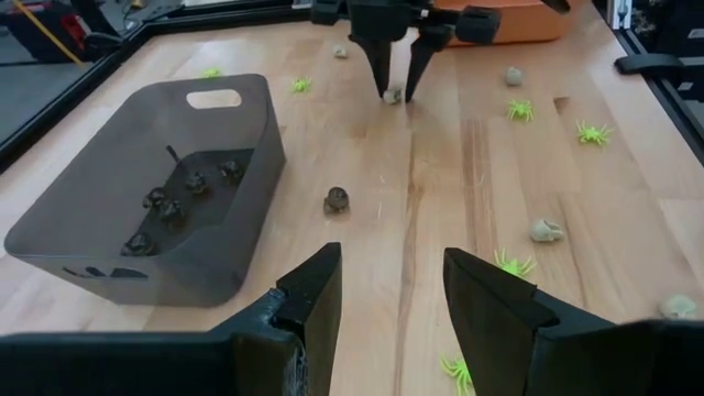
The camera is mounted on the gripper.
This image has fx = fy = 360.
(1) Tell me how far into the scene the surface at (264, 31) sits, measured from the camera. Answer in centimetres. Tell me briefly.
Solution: The depth is 59.1 cm.
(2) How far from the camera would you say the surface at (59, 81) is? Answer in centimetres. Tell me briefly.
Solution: Roughly 261.7 cm from the viewpoint.
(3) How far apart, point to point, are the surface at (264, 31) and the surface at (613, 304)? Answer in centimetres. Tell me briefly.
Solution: approx 59.6 cm
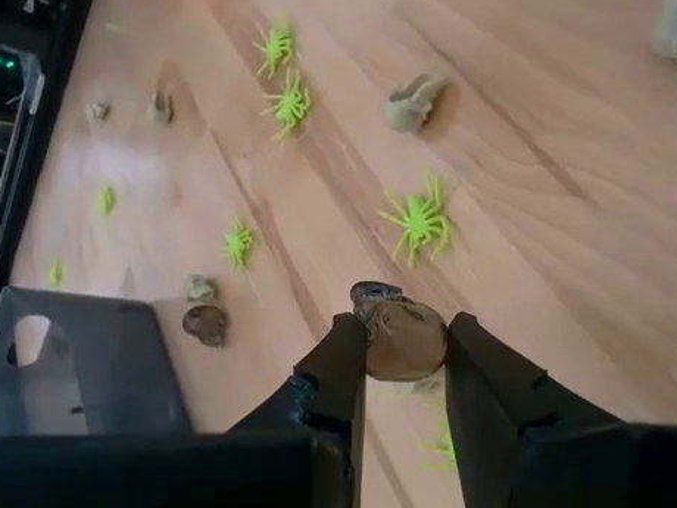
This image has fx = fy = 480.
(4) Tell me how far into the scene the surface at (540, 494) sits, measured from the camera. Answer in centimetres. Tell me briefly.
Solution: The depth is 6.0 cm.
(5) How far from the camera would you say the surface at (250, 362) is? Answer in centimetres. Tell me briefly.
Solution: Roughly 24.6 cm from the viewpoint.
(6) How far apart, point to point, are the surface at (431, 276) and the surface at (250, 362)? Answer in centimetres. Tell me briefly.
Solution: approx 12.1 cm
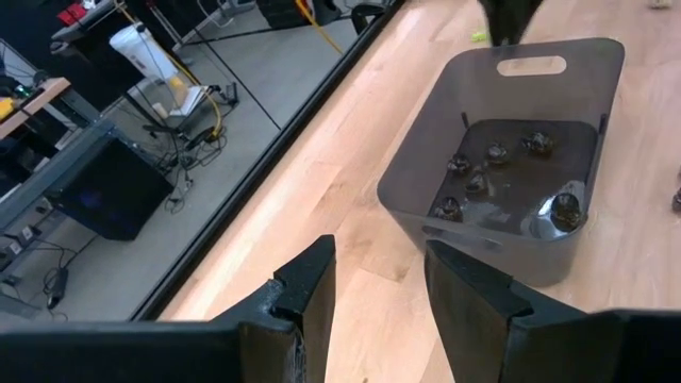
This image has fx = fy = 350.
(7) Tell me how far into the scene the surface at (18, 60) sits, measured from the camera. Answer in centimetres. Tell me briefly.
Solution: The depth is 258.5 cm.
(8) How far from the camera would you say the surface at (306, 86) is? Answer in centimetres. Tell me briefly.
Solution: Roughly 244.2 cm from the viewpoint.
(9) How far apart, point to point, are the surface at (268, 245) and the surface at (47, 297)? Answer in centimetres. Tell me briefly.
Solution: approx 267.0 cm
